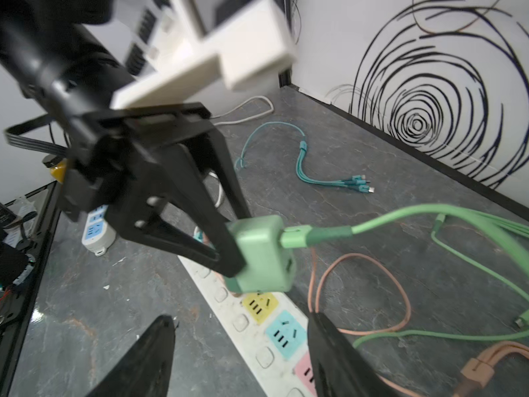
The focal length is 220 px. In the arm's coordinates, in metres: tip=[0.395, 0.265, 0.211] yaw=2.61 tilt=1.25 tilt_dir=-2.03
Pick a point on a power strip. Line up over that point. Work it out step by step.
Power strip: pixel (264, 324)
Spot straight below the gripper: (279, 385)
Gap right in the picture ≈ -0.009 m
Gap up in the picture ≈ 0.051 m
Picture right, in the arm's axes = (cos(yaw), sin(yaw)) = (cos(2.61), sin(2.61)) = (-0.862, 0.507)
Picture up, in the arm's axes = (-sin(yaw), cos(yaw)) = (-0.507, -0.862)
Move = gap right × picture right + gap up × picture up = -0.009 × (-0.862, 0.507) + 0.051 × (-0.507, -0.862) = (-0.018, -0.049) m
New position = tip + move = (0.395, 0.265) + (-0.018, -0.049) = (0.377, 0.216) m
Distance to move = √((-0.018)² + (-0.049)²) = 0.052 m
Lined up already (within 0.02 m)? 0.052 ≥ 0.02, so no
